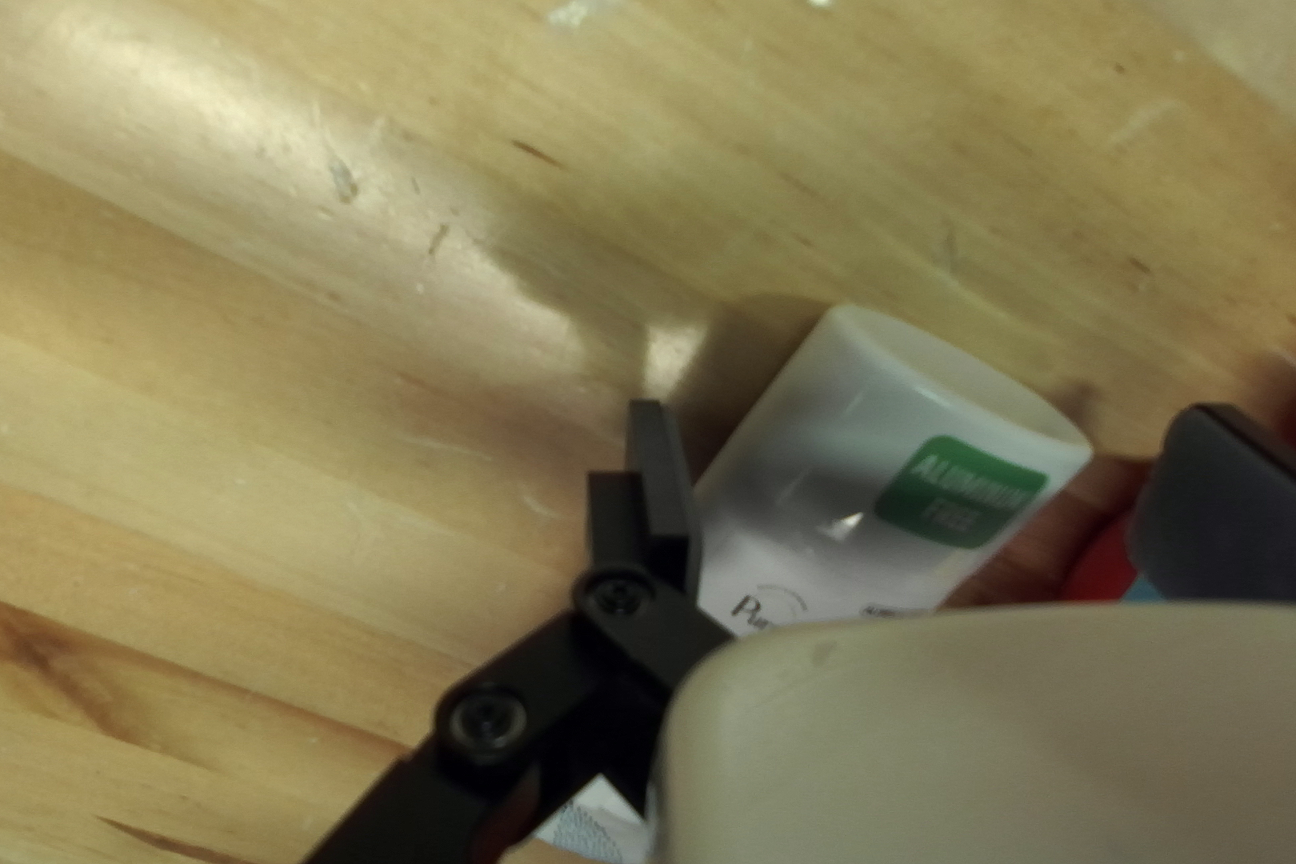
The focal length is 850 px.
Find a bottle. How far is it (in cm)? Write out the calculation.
Position in the image: (901, 480)
Edge pixels: (752, 410), (966, 575)
Size in pixels = √((966 − 752)² + (575 − 410)²) = 270 px
Physical size ≈ 4.9 cm
Depth = focal length × physical size ÷ size in pixels = 850 × 4.9 ÷ 270 = 15.4 cm
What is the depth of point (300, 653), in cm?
20.1
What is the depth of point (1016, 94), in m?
0.133
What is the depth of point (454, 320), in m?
0.155
